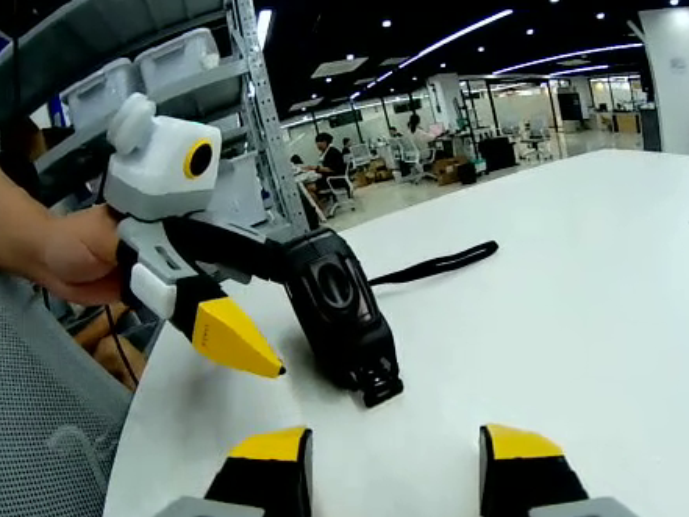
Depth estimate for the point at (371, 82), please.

533 centimetres

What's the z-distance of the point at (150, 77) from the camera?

89 centimetres

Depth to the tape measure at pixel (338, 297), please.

18 centimetres

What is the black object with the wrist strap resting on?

The black object is resting on the table.

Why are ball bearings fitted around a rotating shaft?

They reduce friction and support the shaft so that it turns smoothly.

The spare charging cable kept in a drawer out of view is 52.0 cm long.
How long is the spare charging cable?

The spare charging cable is 52.0 cm long.

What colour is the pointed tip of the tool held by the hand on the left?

Yellow with a black point

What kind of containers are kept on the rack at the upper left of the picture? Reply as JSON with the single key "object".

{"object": "plastic bins"}

